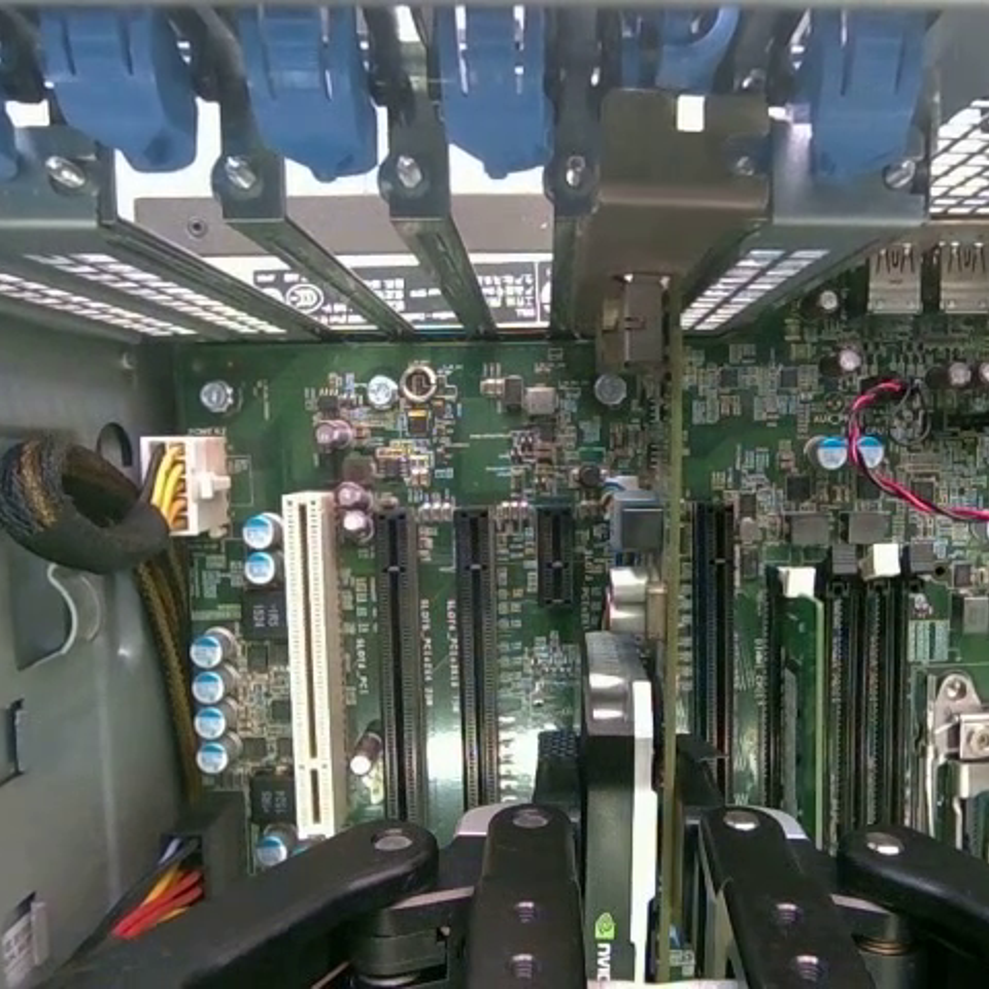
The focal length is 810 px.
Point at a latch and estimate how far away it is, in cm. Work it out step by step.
Pixel: (316, 85)
Edge pixels: (251, 101), (364, 80)
Apparent size = sqrt((364 - 251)**2 + (101 - 80)**2) = 115 px
True size ~ 1.2 cm
Distance from the camera = focal length * true size / apparent size = 810 * 1.2 / 115 = 8.5 cm
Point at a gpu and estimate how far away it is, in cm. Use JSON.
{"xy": [619, 792], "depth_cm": 12.7}
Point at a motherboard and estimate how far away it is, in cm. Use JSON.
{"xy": [481, 411], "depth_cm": 21.0}
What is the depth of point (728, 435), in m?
0.21
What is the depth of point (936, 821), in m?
0.22
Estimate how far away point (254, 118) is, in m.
0.10
